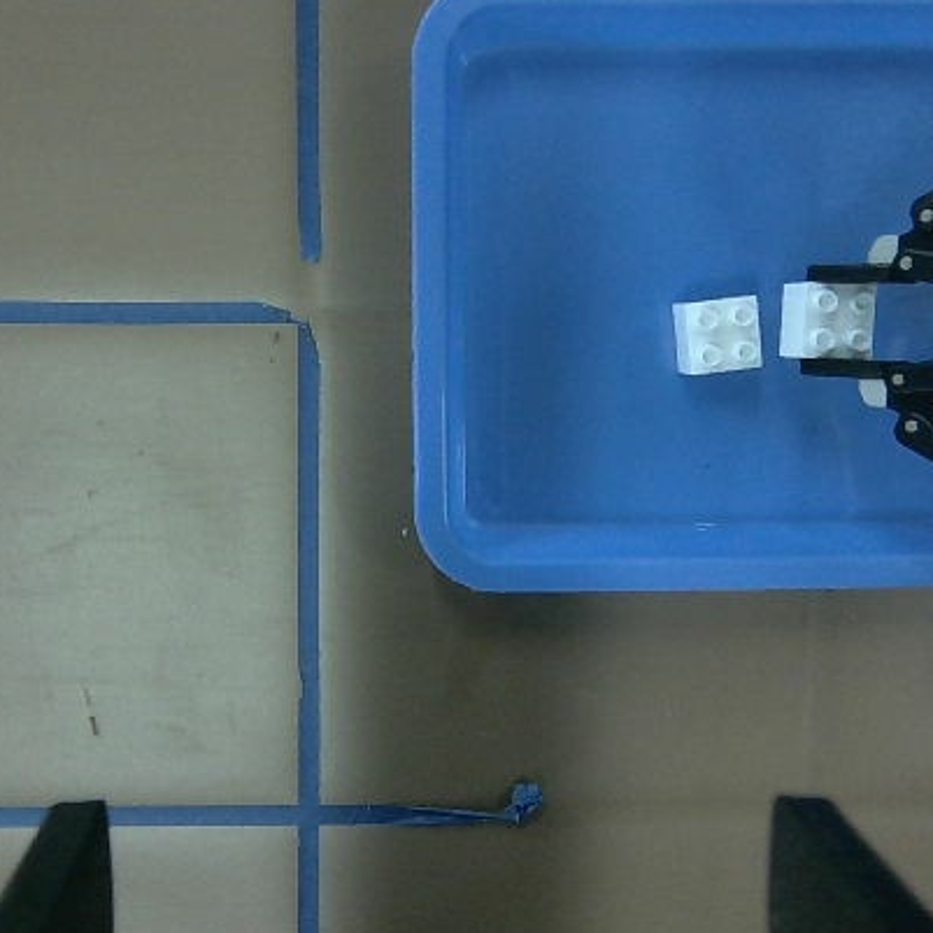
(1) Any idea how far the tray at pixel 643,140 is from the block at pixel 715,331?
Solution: approx. 9.3 centimetres
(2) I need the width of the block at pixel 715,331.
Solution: approx. 3.7 centimetres
